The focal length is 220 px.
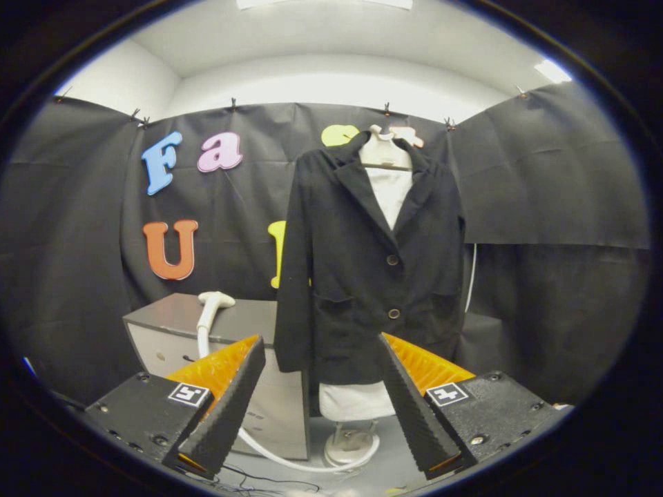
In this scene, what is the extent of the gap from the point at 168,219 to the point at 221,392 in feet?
3.403

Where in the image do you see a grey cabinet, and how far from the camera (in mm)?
[179,325], 425 mm

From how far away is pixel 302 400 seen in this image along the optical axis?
446 millimetres

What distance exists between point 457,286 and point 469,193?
2.355ft

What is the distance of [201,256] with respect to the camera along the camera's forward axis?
0.840 meters

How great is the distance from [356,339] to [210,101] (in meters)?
1.442

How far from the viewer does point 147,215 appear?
0.779 m

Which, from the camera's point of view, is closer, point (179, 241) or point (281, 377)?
point (281, 377)

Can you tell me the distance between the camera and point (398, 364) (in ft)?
0.325

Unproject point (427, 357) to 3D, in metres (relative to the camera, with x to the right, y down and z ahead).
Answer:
(0.055, 0.070, 0.102)

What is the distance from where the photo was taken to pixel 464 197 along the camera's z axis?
0.953 meters

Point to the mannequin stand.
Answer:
[351, 449]

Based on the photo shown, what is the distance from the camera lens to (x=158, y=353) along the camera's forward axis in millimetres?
393

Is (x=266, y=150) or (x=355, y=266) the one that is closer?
(x=355, y=266)

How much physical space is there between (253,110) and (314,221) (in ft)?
2.955

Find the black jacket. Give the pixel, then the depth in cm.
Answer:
[369,269], 44.4 cm

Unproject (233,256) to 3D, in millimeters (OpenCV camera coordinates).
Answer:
(-407, 37, 867)

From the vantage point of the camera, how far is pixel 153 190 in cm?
77.6

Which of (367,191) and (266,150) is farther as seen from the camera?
(266,150)

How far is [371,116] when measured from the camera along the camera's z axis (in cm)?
97.1

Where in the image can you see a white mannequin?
(385, 183)
